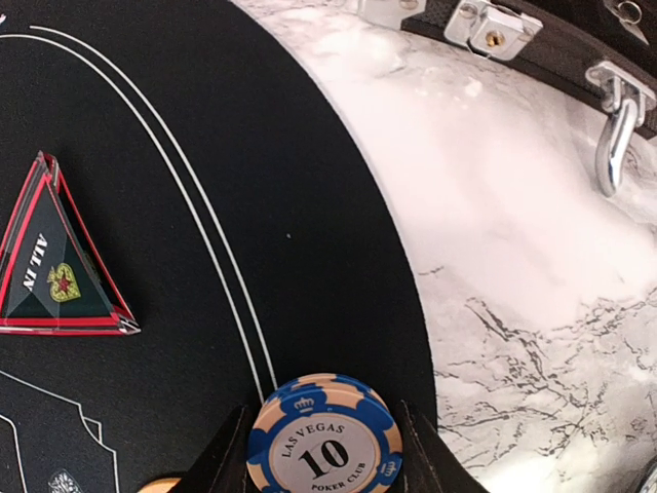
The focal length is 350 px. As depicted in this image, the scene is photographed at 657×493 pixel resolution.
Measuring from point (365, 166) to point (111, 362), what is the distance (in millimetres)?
100

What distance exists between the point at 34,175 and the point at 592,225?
202 mm

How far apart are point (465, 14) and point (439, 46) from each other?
23 mm

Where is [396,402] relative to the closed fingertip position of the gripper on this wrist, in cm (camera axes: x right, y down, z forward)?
(2.2, -0.5, 0.2)

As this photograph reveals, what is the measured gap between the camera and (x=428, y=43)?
0.361 ft

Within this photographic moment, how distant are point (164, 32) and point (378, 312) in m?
0.121

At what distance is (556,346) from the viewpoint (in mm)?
102

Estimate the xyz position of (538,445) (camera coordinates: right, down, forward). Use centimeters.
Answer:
(8.0, 7.4, 9.8)

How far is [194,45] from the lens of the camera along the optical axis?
0.343ft

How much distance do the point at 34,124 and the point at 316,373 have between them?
137 mm

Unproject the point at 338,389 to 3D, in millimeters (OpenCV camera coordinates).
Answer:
(4, 34, 79)

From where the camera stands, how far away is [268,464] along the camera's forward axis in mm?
77

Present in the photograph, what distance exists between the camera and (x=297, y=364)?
96 mm

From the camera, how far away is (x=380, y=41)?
10.9 cm

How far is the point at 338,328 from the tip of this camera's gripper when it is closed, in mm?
29

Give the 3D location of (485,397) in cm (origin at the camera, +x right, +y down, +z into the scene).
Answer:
(5.4, 5.0, 9.9)

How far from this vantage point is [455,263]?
103 millimetres

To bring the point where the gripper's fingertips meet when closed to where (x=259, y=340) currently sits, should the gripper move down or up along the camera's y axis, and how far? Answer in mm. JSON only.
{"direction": "up", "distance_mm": 25}

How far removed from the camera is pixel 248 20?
106mm

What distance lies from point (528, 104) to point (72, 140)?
16.6 cm

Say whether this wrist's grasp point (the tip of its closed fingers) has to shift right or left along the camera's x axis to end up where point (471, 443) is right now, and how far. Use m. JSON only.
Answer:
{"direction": "right", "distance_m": 0.049}

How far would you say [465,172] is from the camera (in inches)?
4.17
